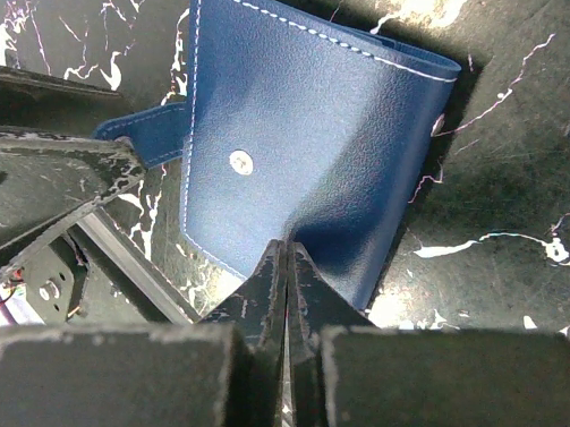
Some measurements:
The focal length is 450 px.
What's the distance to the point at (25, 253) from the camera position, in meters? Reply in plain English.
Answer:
The point at (25, 253) is at a depth of 0.127 meters.
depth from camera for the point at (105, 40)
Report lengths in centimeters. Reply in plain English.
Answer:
The distance between the lens and the point at (105, 40) is 18.4 centimeters.
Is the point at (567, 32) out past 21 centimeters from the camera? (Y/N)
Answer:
N
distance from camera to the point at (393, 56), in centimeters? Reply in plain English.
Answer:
The depth of the point at (393, 56) is 10.3 centimeters.
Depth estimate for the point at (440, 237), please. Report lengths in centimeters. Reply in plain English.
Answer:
The distance between the lens and the point at (440, 237) is 13.4 centimeters.
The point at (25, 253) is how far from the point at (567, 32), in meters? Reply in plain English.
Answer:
From the point at (567, 32) to the point at (25, 253) it is 0.149 meters.
